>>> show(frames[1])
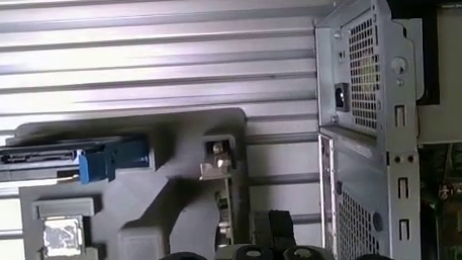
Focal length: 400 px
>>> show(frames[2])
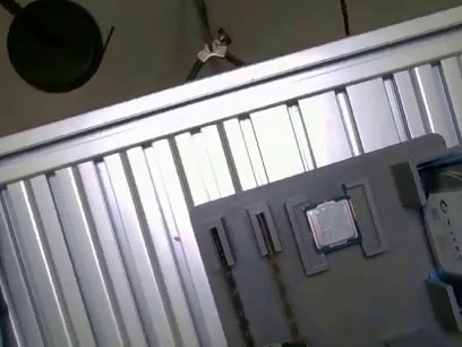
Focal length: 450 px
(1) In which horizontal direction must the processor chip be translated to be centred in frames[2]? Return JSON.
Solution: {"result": "left"}
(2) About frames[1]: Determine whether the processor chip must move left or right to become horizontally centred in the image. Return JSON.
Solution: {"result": "right"}
